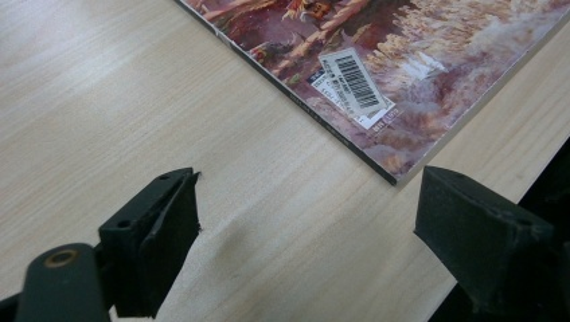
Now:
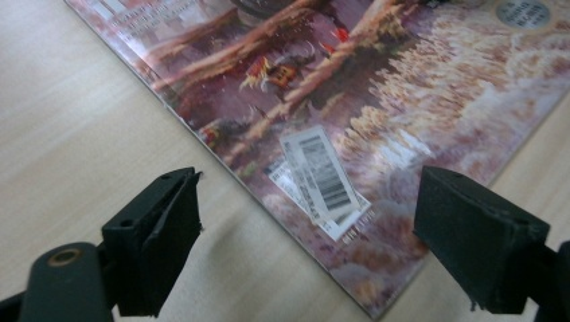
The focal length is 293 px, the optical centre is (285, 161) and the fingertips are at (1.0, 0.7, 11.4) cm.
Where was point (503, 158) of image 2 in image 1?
[504, 71]
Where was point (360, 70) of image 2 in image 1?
[385, 6]
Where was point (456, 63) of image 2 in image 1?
[468, 1]
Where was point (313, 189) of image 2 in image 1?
[348, 93]
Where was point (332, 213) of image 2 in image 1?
[364, 111]
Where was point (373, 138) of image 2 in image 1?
[396, 58]
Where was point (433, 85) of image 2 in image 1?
[447, 18]
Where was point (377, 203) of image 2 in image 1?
[400, 103]
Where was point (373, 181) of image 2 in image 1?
[396, 88]
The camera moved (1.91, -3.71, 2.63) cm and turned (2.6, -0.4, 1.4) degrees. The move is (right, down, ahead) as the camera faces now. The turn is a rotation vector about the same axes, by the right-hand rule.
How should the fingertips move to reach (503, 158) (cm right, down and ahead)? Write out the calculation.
Match in image 1: (504, 71)
Lens distortion: small
Without the rotation = (504, 71) rotated by (-2.6, 0.4, -1.4) degrees = (502, 80)
Parallax in y = 80 - 158 = -78 px
Pixels from centre = 80 - 161 = -81 px
Depth = (focal length * move down - pixels from centre * move ahead) / parallax = (293 * (-3.71) - (-81) * 2.63) / (-78) = (-1087.03 - (-213.03)) / (-78) = -874 / (-78) = 11.2 cm
Right of the camera ≈ 8.5 cm
Down from the camera ≈ -0.1 cm
Offset = (right, down, depth) - fingertips = (8.5, -0.1, 11.2) - (1.0, 0.7, 11.4) = (7.5, -0.8, -0.2) cm
Between the fingers? no
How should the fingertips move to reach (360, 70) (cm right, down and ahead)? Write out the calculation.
Match in image 1: (385, 6)
Lens distortion: small
Without the rotation = (385, 6) rotated by (-2.6, 0.4, -1.4) degrees = (381, 20)
Parallax in y = 20 - 70 = -50 px
Pixels from centre = 20 - 161 = -141 px
Depth = (focal length * move down - pixels from centre * move ahead) / parallax = (293 * (-3.71) - (-141) * 2.63) / (-50) = (-1087.03 - (-370.83)) / (-50) = -716.2 / (-50) = 14.3 cm
Right of the camera = (x - centre x) * depth / focal length = (360 - 285) * 14.3 / 293 = 3.7 cm
Down from the camera = (y - centre y) * depth / focal length = (70 - 161) * 14.3 / 293 = -4.4 cm
Offset = (right, down, depth) - fingertips = (3.7, -4.4, 14.3) - (1.0, 0.7, 11.4) = (2.7, -5.1, 2.9) cm
Between the fingers? no
